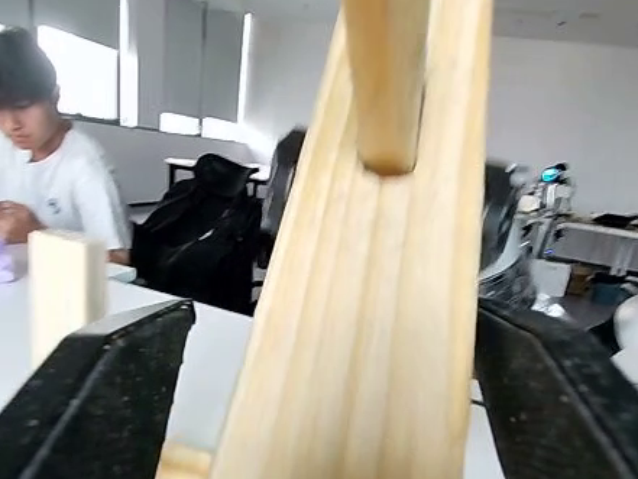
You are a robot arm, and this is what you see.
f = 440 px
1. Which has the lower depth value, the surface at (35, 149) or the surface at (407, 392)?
Looks like the surface at (407, 392).
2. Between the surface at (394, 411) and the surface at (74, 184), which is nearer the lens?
The surface at (394, 411) is closer to the camera.
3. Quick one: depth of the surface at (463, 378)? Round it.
The depth is 3 in.
